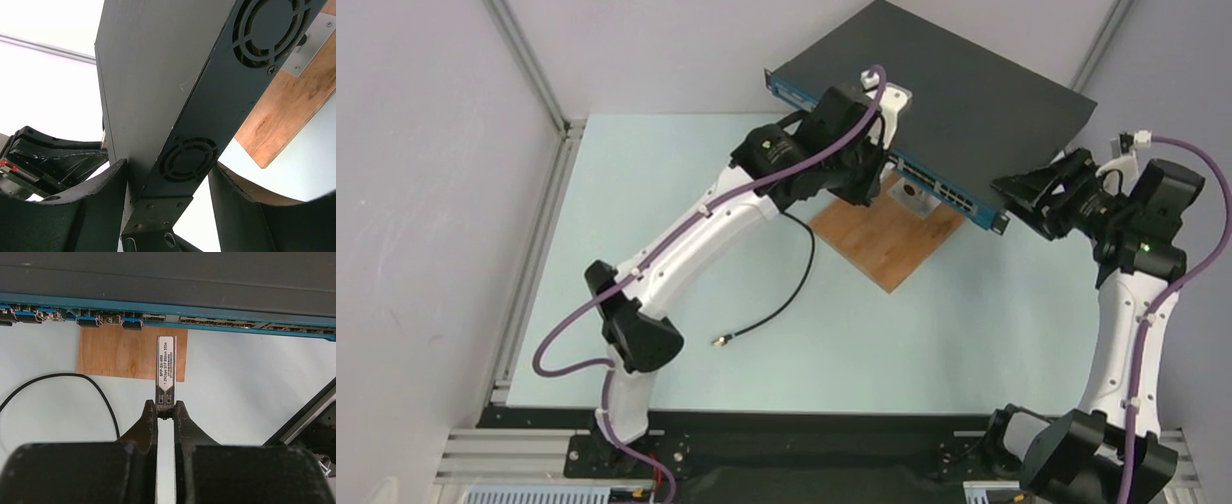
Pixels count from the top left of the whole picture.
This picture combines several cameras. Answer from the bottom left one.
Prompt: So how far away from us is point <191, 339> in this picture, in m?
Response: Approximately 0.445 metres.

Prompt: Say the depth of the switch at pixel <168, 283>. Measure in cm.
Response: The camera is 12.6 centimetres from the switch at pixel <168, 283>.

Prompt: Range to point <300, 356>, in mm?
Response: I'd say 472 millimetres.

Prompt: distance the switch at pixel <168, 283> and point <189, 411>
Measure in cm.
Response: Just about 34.6 centimetres.

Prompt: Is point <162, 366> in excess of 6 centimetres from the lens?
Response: Yes

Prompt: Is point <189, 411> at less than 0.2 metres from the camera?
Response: No

